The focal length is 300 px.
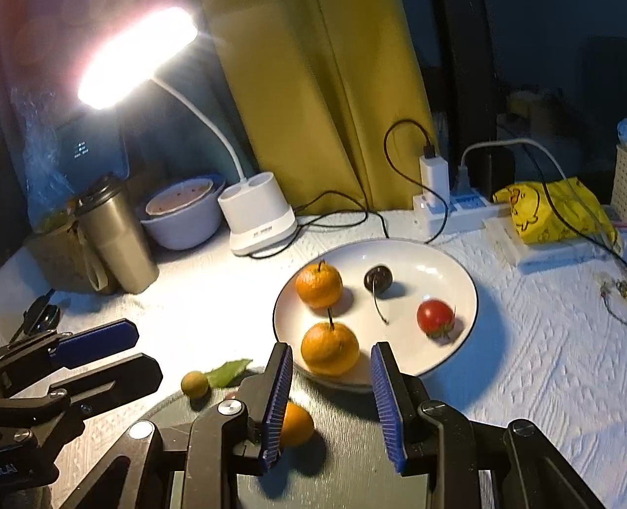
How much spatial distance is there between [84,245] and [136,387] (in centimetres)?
35.0

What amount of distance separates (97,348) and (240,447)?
0.434ft

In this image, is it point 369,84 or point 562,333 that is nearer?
point 562,333

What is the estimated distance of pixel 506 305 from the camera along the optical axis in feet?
0.772

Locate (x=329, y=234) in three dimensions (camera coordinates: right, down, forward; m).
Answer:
(0.022, -0.028, 0.414)

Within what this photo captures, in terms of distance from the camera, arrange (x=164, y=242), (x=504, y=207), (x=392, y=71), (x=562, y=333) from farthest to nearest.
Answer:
(x=164, y=242) > (x=504, y=207) > (x=392, y=71) > (x=562, y=333)

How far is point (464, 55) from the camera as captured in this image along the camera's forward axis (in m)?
0.309

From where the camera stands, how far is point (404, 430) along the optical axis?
2.72 inches

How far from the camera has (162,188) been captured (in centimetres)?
50.2

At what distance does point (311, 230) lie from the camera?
1.432ft

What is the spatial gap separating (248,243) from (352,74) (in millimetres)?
259

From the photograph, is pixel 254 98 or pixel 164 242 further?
pixel 164 242

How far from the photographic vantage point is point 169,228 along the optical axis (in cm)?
40.6

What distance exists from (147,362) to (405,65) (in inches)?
13.87

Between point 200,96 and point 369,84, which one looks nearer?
point 369,84

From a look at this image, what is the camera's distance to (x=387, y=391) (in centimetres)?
8.6

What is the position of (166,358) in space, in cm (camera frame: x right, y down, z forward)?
(-15.7, 10.7, 27.9)

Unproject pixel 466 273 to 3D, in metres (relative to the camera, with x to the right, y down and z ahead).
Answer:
(0.134, 0.016, 0.244)

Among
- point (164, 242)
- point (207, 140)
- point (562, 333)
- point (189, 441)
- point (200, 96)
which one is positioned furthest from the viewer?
point (164, 242)

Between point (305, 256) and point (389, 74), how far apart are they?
246mm

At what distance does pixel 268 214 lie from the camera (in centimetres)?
43.6

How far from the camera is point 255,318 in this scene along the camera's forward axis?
30.6 centimetres

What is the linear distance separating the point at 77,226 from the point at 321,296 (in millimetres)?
357
